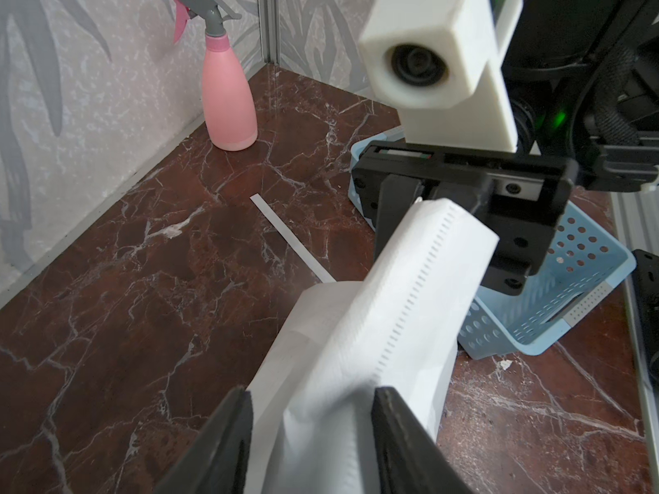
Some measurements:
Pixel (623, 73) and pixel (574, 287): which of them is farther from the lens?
pixel (574, 287)
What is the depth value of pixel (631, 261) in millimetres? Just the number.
335
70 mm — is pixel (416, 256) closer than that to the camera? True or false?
false
